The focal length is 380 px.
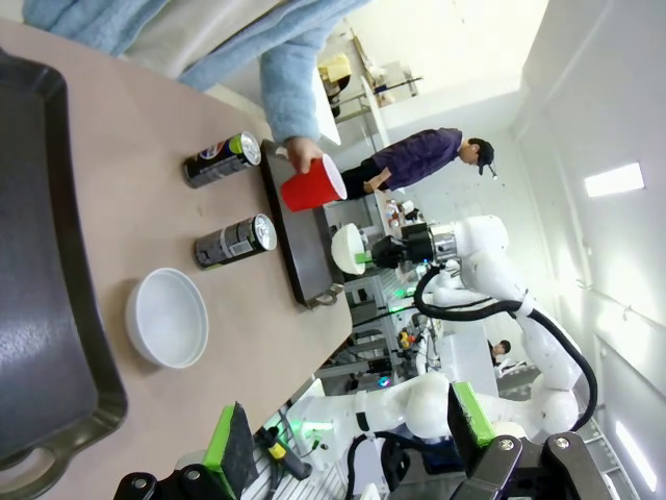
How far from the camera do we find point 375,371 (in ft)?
9.678

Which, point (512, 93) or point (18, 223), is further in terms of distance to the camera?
point (512, 93)

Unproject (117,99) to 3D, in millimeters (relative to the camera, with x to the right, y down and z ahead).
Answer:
(-312, -238, 474)

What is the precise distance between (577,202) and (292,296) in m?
4.141

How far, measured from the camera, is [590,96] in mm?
2832

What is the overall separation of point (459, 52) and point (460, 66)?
0.786ft

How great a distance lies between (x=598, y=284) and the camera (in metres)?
3.565

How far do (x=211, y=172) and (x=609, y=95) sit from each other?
3.651 meters

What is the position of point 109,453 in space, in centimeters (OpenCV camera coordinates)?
(-23.5, 21.4, 32.8)

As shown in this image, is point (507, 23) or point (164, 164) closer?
point (164, 164)

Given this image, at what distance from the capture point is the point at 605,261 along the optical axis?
3363 millimetres

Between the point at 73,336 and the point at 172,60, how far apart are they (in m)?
0.504

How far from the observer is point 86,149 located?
404mm

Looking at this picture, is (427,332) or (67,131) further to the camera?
(427,332)

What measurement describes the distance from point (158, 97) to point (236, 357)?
0.492 metres

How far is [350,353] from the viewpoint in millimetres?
3027

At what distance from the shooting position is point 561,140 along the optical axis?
3.686 metres

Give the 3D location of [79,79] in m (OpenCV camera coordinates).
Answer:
(-0.333, -0.242, 0.396)

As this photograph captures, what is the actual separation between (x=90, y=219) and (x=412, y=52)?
4.067 m

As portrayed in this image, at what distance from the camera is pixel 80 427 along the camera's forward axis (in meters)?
0.300

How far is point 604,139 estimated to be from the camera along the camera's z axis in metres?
2.841

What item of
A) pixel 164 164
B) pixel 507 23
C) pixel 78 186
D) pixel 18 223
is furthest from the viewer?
pixel 507 23

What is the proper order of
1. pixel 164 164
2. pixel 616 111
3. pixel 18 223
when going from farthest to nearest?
1. pixel 616 111
2. pixel 164 164
3. pixel 18 223
